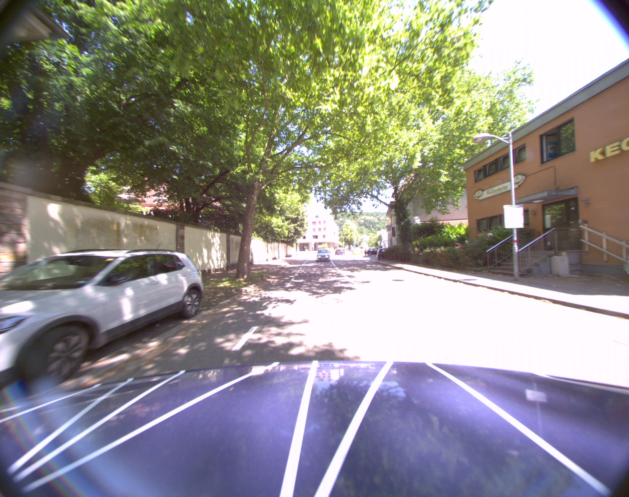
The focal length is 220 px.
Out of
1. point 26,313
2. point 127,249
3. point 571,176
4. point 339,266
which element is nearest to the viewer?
point 26,313

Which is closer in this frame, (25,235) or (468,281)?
(25,235)

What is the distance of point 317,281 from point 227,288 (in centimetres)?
454

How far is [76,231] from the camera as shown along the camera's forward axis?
629 cm

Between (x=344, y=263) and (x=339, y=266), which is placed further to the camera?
(x=344, y=263)

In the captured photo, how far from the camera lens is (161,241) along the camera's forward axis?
31.6 ft

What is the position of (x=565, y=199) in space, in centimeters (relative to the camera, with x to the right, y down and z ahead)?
(1043, -215, 923)

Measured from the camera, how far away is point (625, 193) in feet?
25.6

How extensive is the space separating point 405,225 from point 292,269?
11402 millimetres

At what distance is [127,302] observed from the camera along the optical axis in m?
3.47

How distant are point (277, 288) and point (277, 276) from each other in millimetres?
4275

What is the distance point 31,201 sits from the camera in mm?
5301

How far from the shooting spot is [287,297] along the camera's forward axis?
7.84 metres

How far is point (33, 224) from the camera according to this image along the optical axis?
5.36 m

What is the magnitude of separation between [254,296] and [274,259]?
71.2 ft

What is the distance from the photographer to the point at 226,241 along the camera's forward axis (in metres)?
16.0

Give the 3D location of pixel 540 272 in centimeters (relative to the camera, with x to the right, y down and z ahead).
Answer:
(932, 90, 917)

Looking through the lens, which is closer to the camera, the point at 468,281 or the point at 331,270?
the point at 468,281

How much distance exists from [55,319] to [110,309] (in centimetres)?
63

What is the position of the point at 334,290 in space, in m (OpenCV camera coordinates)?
(0.78, 1.66, 9.41)

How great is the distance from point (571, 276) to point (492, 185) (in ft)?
22.6

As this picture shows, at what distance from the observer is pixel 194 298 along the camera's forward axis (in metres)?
5.33

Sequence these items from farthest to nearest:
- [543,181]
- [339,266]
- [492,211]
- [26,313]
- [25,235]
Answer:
[339,266] → [492,211] → [543,181] → [25,235] → [26,313]
